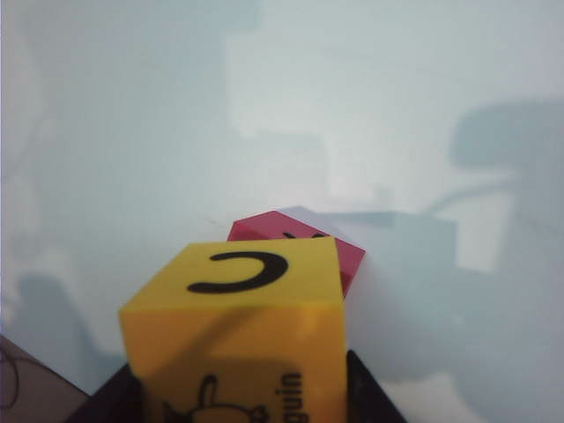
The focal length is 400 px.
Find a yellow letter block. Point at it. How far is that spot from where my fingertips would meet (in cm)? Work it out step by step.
Where the fingertips would meet: pixel (249, 366), depth: about 9.6 cm
Yellow letter block: pixel (233, 334), depth: about 9.2 cm
Forward = object depth - fingertip depth = 9.2 - 9.6 = -0.4 cm
Right of the fingertips: about -0.3 cm
Down from the fingertips: about -0.9 cm
Distance = sqrt(forward^2 + right^2 + down^2) = sqrt((-0.4)^2 + (-0.3)^2 + (-0.9)^2) = 1.0 cm
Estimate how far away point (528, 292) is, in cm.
16.8
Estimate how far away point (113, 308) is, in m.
0.238
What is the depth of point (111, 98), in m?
0.223
